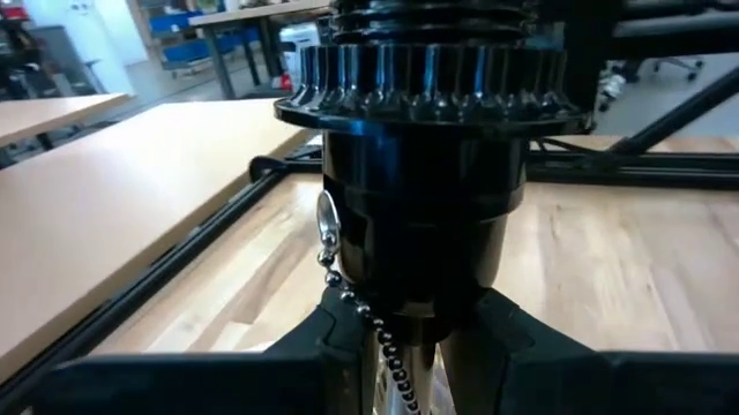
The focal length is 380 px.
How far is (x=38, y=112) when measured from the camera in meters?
1.278

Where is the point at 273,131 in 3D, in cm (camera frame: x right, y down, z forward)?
(-23.6, -18.8, 88.5)

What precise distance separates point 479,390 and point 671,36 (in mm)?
874

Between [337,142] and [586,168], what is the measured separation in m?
0.533

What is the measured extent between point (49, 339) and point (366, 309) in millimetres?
513

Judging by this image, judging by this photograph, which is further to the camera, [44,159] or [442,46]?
[44,159]

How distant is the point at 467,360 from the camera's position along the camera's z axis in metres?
0.072

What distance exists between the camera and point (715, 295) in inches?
13.17

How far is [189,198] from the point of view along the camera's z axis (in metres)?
0.638

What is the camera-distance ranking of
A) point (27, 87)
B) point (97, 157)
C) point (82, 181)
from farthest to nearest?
1. point (27, 87)
2. point (97, 157)
3. point (82, 181)

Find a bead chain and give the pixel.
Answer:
(359, 311)

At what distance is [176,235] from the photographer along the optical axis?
1.835 ft

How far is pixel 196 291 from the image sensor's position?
43.6 centimetres

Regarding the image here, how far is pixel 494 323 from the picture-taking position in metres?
0.067

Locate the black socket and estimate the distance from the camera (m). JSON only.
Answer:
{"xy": [418, 173], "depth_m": 0.070}

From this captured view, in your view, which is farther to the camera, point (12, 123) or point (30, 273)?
point (12, 123)

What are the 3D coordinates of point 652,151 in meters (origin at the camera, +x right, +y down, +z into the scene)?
(0.387, -0.082, 0.511)

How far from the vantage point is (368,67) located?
0.222 ft

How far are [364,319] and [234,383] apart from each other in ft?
0.119
